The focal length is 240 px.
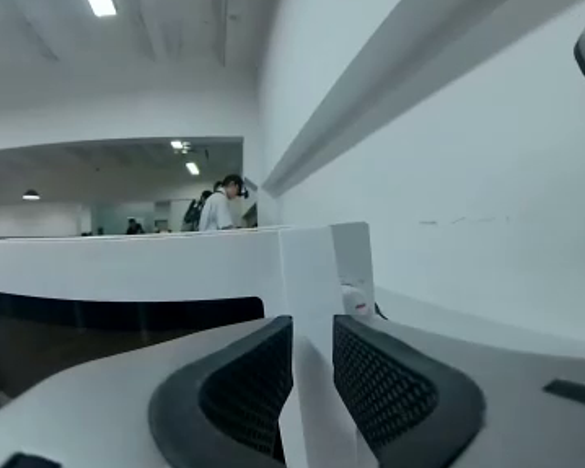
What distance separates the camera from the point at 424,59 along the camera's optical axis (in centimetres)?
51.4

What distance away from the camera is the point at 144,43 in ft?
7.147

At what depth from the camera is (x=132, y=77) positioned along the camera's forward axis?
233.9 cm

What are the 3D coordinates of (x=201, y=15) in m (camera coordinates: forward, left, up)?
(1.841, 0.979, 2.154)

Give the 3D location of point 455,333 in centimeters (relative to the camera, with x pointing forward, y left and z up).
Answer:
(43.4, -32.5, -21.3)

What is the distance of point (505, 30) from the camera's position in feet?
0.925

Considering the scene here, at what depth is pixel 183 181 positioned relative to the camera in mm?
4429

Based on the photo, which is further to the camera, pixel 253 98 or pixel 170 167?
pixel 170 167

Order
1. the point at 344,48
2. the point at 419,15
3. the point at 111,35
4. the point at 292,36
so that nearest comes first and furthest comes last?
the point at 419,15
the point at 344,48
the point at 292,36
the point at 111,35

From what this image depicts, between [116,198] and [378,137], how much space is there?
16.360ft

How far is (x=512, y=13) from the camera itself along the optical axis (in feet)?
0.829

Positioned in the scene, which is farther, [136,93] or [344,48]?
[136,93]

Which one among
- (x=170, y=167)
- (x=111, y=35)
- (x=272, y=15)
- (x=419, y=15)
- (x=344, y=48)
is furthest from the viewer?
(x=170, y=167)

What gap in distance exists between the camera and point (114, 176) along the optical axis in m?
4.135

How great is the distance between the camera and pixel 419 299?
0.680 m

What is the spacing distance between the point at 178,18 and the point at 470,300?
3.147 m

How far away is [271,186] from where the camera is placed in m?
2.595

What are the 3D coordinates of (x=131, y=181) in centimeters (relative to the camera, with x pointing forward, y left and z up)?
(421.1, 308.9, 90.7)

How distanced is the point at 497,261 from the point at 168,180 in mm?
4947

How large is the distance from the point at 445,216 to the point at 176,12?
2.906m

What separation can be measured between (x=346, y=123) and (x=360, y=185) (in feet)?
0.986

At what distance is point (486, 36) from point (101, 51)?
3795mm

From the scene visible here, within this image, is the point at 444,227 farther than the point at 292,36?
No
